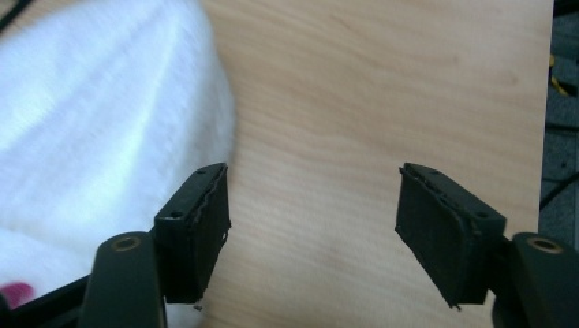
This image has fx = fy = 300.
(1) i need the depth for pixel (344, 144)
No need to be exact.
Solution: 18 centimetres.
(2) In this picture, how far from the camera is pixel (118, 286)? No need to be exact.
Solution: 5 centimetres.
(3) which is nearer, pixel (537, 26) or pixel (168, 253)
Solution: Pixel (168, 253).
(4) What depth would a depth sensor at the camera report for pixel (165, 222)? No need to be exact.
Solution: 7 centimetres.
(5) How far is pixel (15, 82) from where the picture was taken? No need to be exact.
Solution: 19 centimetres.
(6) Could you check if pixel (49, 60) is closer to the camera than 9 centimetres? Yes or no?
Solution: No.
